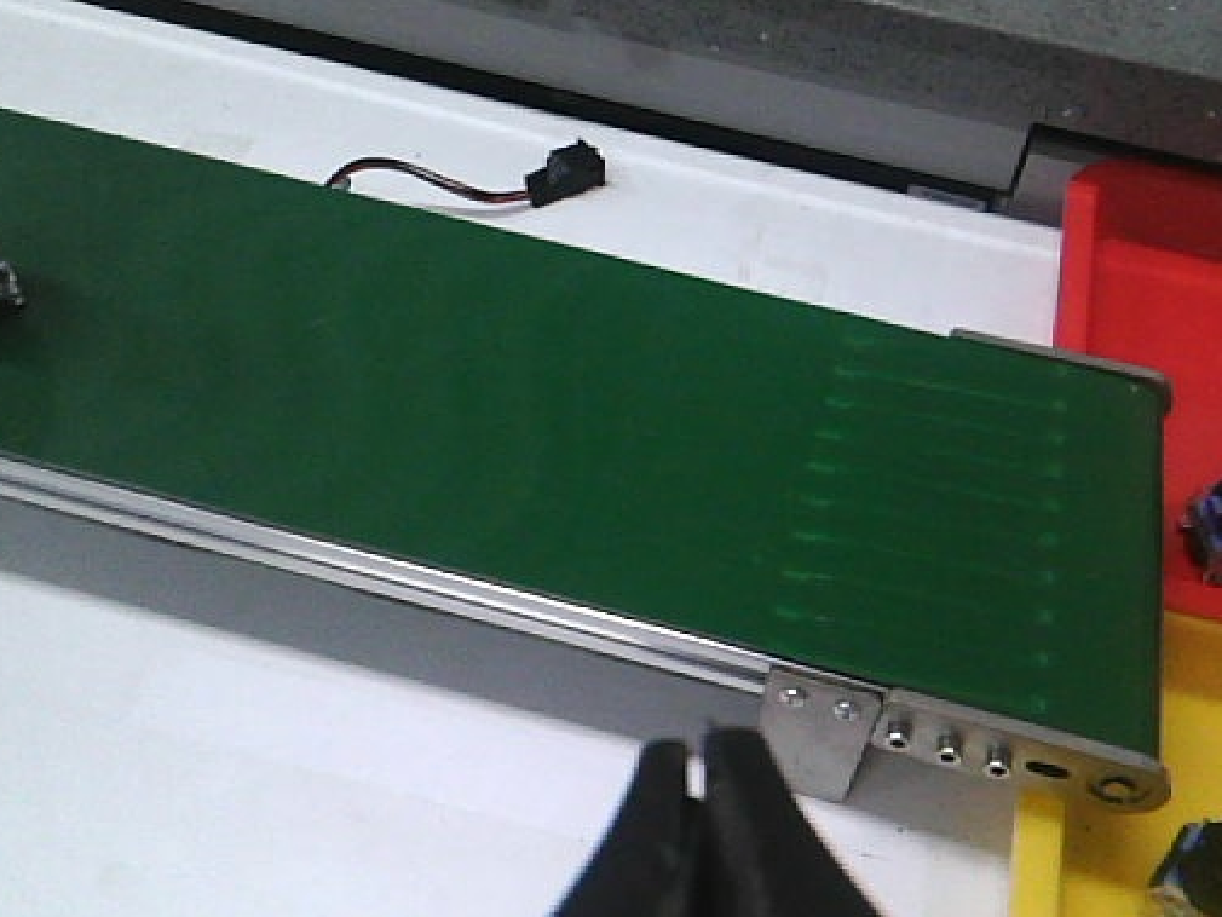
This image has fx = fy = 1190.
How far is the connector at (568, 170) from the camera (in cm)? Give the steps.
Real size ≈ 3.7 cm
Endpoints: (527, 186), (600, 159)
Size in pixels = √((600 − 527)² + (186 − 159)²) = 78 px
Depth = focal length × real size / size in pixels = 1190 × 3.7 / 78 = 56.4 cm
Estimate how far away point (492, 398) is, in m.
0.389
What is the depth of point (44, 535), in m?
0.429
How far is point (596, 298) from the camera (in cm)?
42.1
